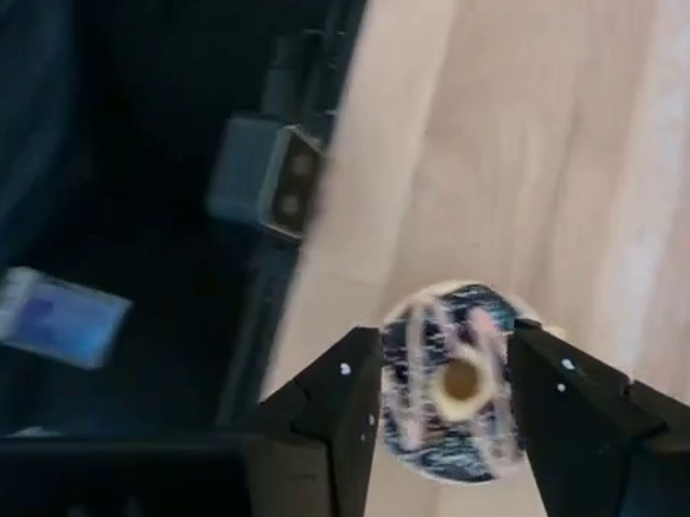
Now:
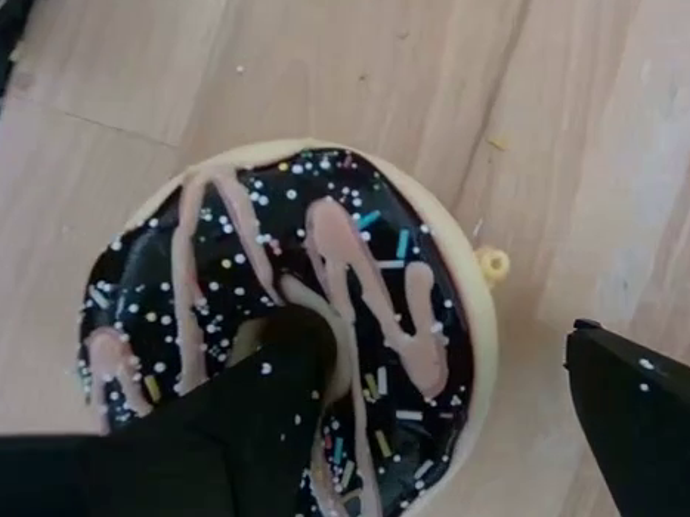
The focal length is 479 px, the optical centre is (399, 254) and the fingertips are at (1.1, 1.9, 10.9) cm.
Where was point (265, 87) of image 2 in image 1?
[427, 253]
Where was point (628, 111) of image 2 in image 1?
[619, 247]
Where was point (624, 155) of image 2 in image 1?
[619, 271]
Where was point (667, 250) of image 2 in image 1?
[650, 321]
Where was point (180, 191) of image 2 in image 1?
[412, 307]
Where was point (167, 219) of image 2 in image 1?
[404, 319]
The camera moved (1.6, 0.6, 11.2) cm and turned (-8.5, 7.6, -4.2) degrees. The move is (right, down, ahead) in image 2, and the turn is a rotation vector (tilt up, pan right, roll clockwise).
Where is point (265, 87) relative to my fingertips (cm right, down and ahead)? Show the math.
In image 1: (427, 253)
Lens distortion: small
Corrected for the turn = (427, 253) rotated by (8.5, -7.6, 4.2) degrees = (366, 181)
Parallax in x = 366 - 265 = 101 px
Pixels from centre = 366 - 399 = -33 px
Depth = (focal length * move right - pixels from centre * move ahead) / parallax = (479 * 1.6 - (-33) * 11.2) / 101 = (766.4 - (-369.6)) / 101 = 1136 / 101 = 11.2 cm
Right of the camera = (x - centre x) * depth / focal length = (265 - 399) * 11.2 / 479 = -3.1 cm
Down from the camera = (y - centre y) * depth / focal length = (87 - 254) * 11.2 / 479 = -3.9 cm
Offset = (right, down, depth) - fingertips = (-3.1, -3.9, 11.2) - (1.1, 1.9, 10.9) = (-4.2, -5.8, 0.3) cm
Between the fingers? no
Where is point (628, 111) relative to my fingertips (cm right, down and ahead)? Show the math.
In image 1: (619, 247)
Lens distortion: small
Corrected for the turn = (619, 247) rotated by (8.5, -7.6, 4.2) degrees = (550, 191)
Parallax in y = 191 - 111 = 80 px
Pixels from centre = 191 - 254 = -63 px
Depth = (focal length * move down - pixels from centre * move ahead) / parallax = (479 * 0.6 - (-63) * 11.2) / 80 = (287.4 - (-705.6)) / 80 = 993 / 80 = 12.4 cm
Right of the camera = (x - centre x) * depth / focal length = (628 - 399) * 12.4 / 479 = 5.9 cm
Down from the camera = (y - centre y) * depth / focal length = (111 - 254) * 12.4 / 479 = -3.7 cm
Offset = (right, down, depth) - fingertips = (5.9, -3.7, 12.4) - (1.1, 1.9, 10.9) = (4.8, -5.6, 1.5) cm
Between the fingers? no
